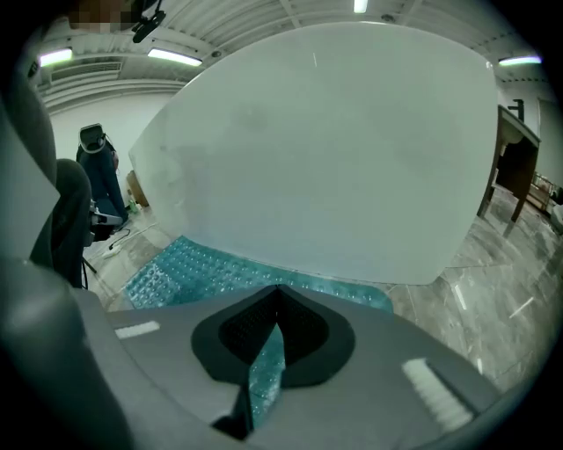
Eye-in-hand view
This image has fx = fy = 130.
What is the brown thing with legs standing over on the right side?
A table or similar furniture
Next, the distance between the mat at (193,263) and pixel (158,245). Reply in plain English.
~468 mm
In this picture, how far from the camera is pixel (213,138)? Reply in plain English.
I'd say 263 mm.
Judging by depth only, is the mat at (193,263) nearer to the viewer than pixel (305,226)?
No.
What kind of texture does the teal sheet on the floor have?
It is covered in rows of small raised bumps, like bubble wrap.
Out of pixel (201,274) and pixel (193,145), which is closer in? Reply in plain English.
Pixel (193,145), by the look of it.
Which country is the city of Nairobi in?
Kenya
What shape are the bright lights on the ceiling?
Long and narrow
